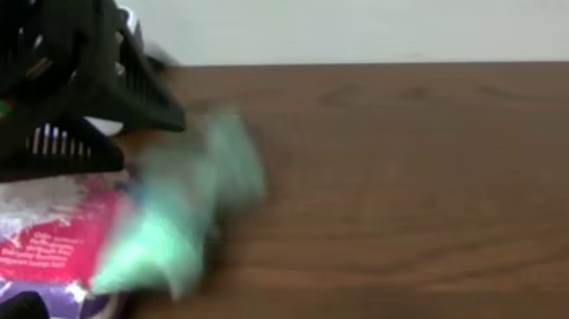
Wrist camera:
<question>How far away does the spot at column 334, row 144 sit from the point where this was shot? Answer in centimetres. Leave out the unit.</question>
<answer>45.6</answer>
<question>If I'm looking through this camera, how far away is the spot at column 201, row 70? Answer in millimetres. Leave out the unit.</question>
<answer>603</answer>
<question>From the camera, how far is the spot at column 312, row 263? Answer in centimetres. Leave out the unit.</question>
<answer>33.8</answer>
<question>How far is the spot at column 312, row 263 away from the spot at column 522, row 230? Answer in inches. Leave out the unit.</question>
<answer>5.7</answer>
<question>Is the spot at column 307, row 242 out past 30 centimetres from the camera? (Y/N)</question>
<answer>Y</answer>
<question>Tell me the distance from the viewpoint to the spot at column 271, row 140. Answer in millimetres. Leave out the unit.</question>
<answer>467</answer>
